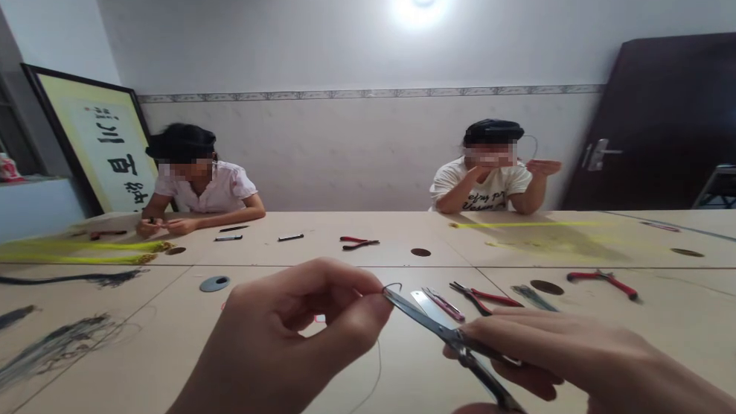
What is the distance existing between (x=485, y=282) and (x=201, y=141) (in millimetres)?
1078

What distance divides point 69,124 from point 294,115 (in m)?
1.501

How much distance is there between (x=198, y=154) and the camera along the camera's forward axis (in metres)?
0.820

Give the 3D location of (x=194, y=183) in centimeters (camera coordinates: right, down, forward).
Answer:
(-76.8, -13.8, 92.7)

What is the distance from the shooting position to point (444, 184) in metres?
1.184

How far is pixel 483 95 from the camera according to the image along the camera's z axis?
1.931 m

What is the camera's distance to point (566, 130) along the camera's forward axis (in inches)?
83.44

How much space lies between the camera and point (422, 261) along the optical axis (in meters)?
0.662

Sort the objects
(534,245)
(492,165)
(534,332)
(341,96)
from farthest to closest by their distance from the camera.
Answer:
(341,96) → (492,165) → (534,245) → (534,332)

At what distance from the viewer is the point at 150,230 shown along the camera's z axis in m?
0.708

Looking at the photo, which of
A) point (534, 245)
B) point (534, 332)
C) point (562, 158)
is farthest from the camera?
point (562, 158)

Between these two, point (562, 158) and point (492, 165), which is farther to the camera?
point (562, 158)

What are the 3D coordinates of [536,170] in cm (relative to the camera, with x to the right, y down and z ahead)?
(57.7, -17.0, 92.4)

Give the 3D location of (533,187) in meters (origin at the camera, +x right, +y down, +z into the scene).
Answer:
(0.614, -0.101, 1.004)

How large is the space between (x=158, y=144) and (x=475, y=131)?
1.250 meters

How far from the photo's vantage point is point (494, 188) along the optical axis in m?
1.225

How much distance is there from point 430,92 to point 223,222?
75.29 inches

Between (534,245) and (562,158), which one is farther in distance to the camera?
(562,158)

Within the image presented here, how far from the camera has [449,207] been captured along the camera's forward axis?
1.122 meters

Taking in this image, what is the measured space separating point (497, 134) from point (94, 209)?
2647mm

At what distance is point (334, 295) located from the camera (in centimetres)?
12.1

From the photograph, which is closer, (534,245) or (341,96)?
(534,245)

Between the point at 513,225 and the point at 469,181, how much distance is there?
265 millimetres
